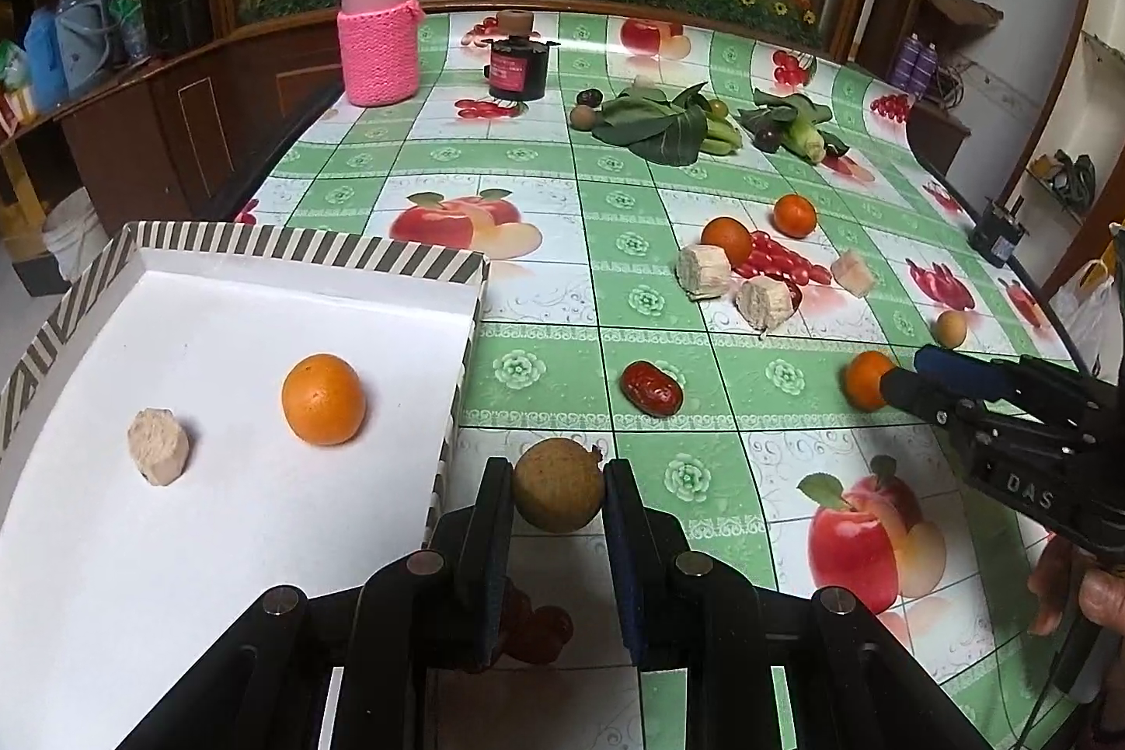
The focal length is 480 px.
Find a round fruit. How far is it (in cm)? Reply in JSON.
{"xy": [559, 485], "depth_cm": 10.8}
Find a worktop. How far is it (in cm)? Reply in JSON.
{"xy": [624, 350], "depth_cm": 22.7}
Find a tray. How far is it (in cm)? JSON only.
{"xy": [312, 249], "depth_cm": 20.6}
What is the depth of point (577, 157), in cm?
34.6
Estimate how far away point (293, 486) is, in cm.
15.7
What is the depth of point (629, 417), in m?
0.202
